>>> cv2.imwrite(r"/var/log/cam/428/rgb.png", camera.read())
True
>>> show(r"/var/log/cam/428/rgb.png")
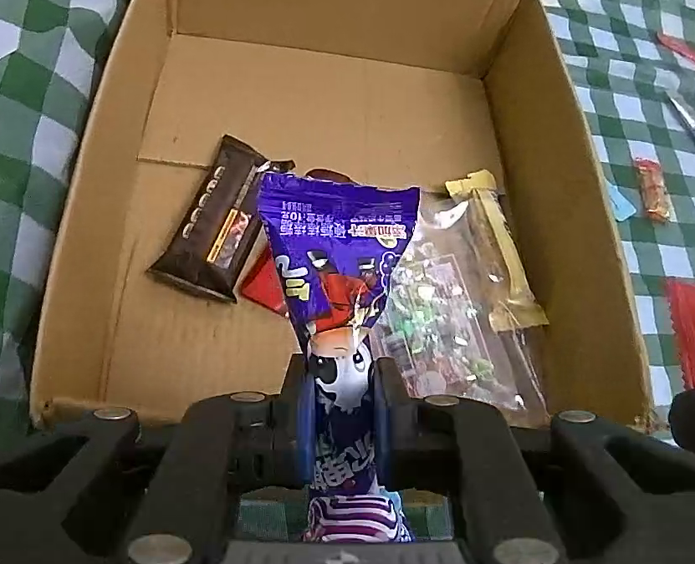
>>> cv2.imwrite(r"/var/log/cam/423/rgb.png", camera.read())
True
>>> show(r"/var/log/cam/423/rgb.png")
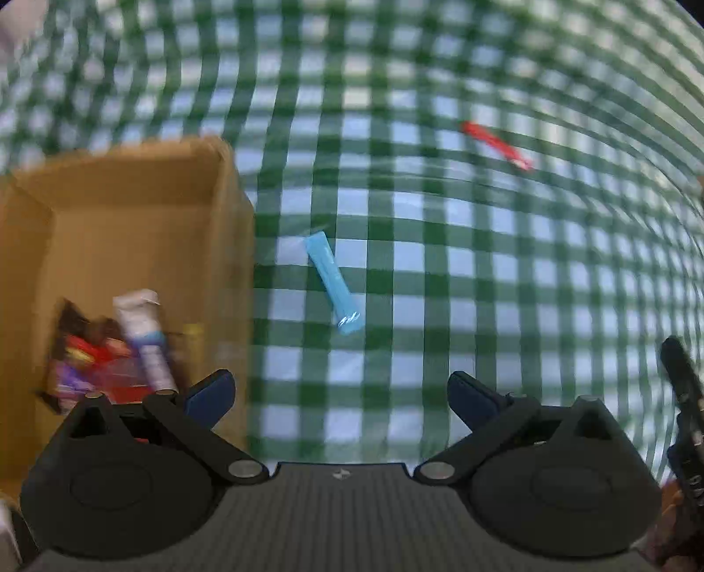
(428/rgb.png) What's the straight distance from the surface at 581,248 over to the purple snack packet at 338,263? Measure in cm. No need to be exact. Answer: 25 centimeters
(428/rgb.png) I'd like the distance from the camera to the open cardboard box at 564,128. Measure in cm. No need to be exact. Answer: 37 centimeters
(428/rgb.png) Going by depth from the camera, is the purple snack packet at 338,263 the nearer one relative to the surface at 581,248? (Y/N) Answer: Y
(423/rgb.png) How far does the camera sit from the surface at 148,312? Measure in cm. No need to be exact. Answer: 28 centimeters
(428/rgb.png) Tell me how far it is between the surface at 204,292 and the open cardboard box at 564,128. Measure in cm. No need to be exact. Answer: 24 centimeters
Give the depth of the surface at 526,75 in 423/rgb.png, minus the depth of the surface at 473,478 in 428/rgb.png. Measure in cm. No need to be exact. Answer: 26 centimeters
